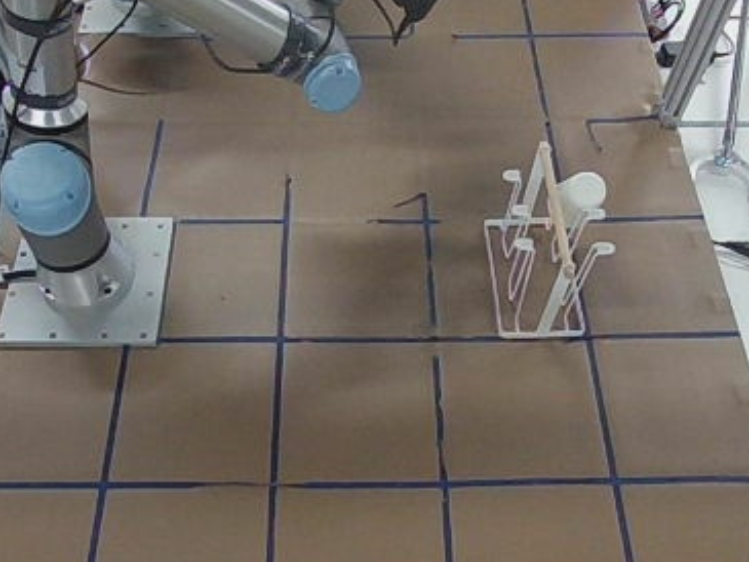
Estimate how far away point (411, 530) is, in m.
1.028
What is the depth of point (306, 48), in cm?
93.7
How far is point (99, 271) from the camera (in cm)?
115.8
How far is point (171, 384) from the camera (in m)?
1.146
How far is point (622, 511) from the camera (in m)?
1.034
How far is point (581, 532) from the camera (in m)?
1.025
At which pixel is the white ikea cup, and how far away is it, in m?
(581, 195), 1.126 m
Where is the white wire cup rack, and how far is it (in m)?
(532, 300), 1.197 m
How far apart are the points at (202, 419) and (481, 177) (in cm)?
65.6
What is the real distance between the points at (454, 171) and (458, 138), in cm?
8.4
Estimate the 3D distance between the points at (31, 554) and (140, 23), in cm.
109.0
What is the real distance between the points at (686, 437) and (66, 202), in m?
0.927
